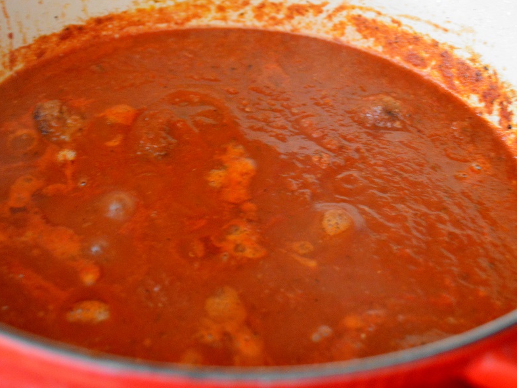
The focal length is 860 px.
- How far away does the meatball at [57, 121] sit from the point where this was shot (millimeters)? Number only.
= 413
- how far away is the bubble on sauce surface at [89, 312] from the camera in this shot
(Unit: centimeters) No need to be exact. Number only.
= 34
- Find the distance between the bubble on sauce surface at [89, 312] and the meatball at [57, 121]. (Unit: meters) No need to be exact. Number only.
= 0.11
